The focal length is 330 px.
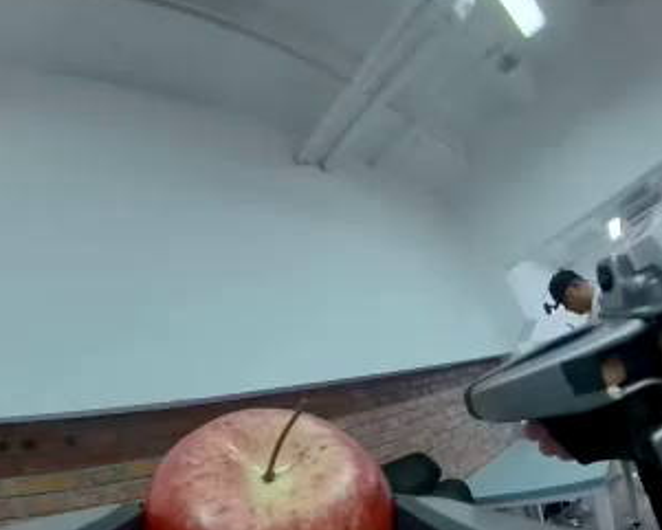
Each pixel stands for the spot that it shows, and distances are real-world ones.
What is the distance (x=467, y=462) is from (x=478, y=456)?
0.16 metres

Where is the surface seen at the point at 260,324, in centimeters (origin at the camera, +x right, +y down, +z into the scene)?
(-24.2, 20.1, 111.6)

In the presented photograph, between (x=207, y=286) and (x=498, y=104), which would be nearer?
(x=207, y=286)

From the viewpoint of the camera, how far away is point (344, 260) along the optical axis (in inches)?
65.56

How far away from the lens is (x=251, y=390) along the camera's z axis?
3.095 feet

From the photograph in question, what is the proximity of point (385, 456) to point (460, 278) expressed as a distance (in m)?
1.65

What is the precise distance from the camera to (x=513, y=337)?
2.72m

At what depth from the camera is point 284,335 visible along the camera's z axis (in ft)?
3.79

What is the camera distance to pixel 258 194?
1.53 meters

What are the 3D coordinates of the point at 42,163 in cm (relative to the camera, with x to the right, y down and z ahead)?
(-95.4, -41.3, 90.7)

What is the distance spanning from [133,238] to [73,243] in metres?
0.19

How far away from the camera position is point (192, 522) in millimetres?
52

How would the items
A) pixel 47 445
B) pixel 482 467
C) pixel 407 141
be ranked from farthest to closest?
pixel 407 141, pixel 482 467, pixel 47 445

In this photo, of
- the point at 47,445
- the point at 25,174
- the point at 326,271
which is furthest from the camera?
the point at 326,271

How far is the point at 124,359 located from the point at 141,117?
45.86 inches

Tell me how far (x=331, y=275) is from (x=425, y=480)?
3.090ft

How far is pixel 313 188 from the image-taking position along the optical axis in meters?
1.89

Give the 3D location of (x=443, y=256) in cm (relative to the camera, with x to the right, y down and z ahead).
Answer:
(85.6, -8.4, 257.6)

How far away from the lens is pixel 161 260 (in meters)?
1.00

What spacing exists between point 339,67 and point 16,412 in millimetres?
2209

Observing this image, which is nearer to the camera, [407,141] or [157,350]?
[157,350]

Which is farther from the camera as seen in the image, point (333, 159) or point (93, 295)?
point (333, 159)

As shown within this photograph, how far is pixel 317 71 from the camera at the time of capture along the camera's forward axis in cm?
191.7
